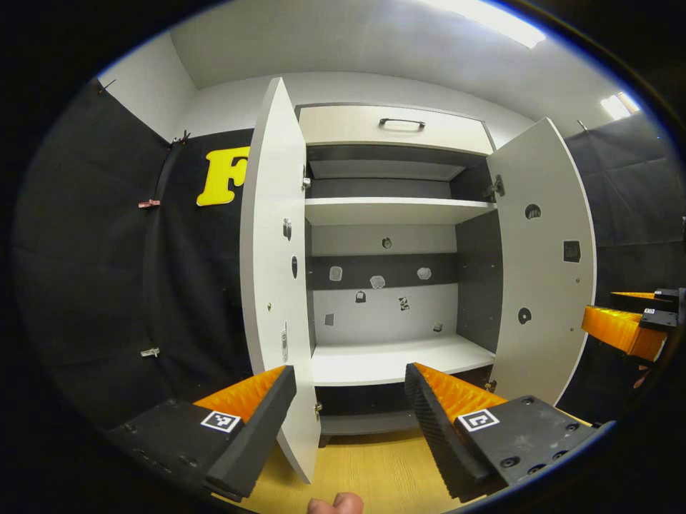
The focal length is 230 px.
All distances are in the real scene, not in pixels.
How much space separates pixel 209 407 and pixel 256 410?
25 mm

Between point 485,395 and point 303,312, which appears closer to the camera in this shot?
point 485,395

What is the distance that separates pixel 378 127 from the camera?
1.503ft

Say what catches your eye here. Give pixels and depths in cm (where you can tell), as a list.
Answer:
- wooden floor (378, 470)
- dark handle (401, 123): 45.8 cm
- white shoe cabinet (391, 211): 55.7 cm

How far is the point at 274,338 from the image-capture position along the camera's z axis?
237 millimetres

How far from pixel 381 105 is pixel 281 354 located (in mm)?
644

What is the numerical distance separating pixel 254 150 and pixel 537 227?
480 millimetres

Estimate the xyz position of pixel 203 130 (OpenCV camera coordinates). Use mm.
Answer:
(-714, -737, 831)

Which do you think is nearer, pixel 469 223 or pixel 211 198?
pixel 469 223

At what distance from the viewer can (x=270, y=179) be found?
0.246 metres

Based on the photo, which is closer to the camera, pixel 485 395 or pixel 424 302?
pixel 485 395

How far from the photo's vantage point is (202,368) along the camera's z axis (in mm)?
754

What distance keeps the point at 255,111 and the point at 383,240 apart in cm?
99.9

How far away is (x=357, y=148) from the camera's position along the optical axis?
1.590ft

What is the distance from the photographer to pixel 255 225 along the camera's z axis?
20.7 centimetres

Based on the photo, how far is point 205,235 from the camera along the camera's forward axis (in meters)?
0.783

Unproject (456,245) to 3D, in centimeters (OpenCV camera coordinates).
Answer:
(40.2, -4.6, 74.1)

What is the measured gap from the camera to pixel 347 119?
45.9 cm
